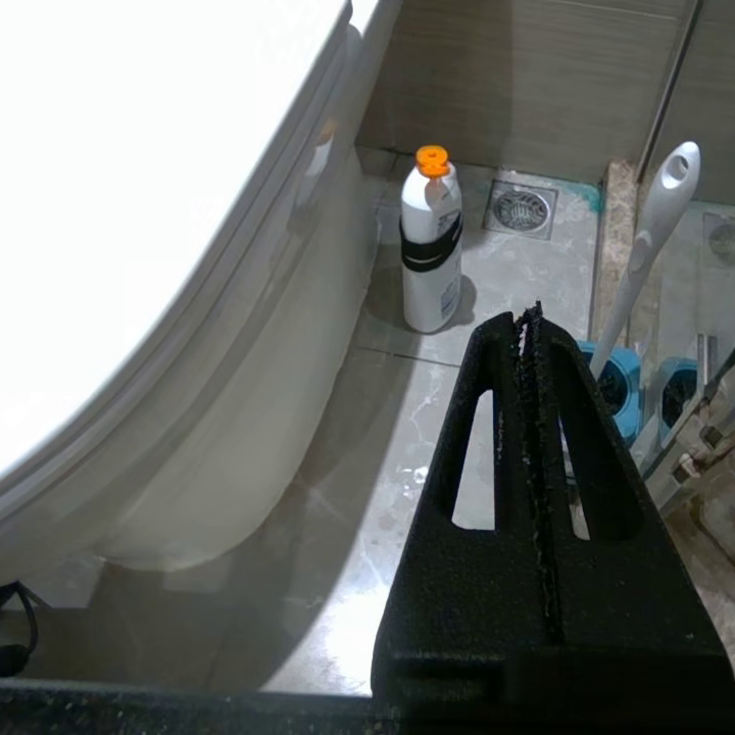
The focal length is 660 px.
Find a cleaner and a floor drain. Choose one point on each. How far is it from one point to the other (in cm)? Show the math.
Cleaner: pixel (431, 192), depth ≈ 64.5 cm
Floor drain: pixel (521, 210), depth ≈ 96.3 cm
Offset across the image ≈ 13.4 cm
Depth offset = 96.3 - 64.5 = 31.8 cm
Distance = sqrt(offset across the image^2 + depth offset^2) = sqrt(13.4^2 + 31.8^2) = 34.5 cm
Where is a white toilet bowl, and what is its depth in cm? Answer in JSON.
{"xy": [86, 256], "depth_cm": 36.2}
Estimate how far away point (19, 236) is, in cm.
36.5
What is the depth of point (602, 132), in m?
0.913
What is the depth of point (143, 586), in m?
0.695
